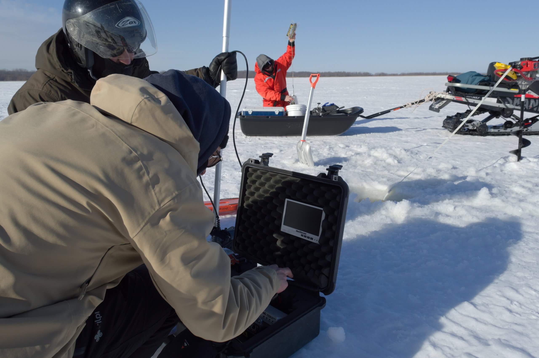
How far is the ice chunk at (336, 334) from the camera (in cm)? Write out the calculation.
Opposite edges: (327, 334), (345, 334)
True size: about 8.8 cm
Size in pixels = 345 - 327 = 18 px
Focal length: about 350 px
Distance from the camera = focal length * true size / size in pixels = 350 * 8.8 / 18 = 171.1 cm
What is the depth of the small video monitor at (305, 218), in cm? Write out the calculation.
Opposite edges: (282, 216), (321, 227)
True size: about 21.1 cm
Size in pixels = sqrt((321 - 282)^2 + (227 - 216)^2) = 41 px
Distance from the camera = focal length * true size / size in pixels = 350 * 21.1 / 41 = 180.1 cm
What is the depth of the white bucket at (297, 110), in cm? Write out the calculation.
Opposite edges: (286, 110), (306, 109)
True size: about 35.8 cm
Size in pixels = sqrt((306 - 286)^2 + (110 - 109)^2) = 20 px
Distance from the camera = focal length * true size / size in pixels = 350 * 35.8 / 20 = 626.5 cm
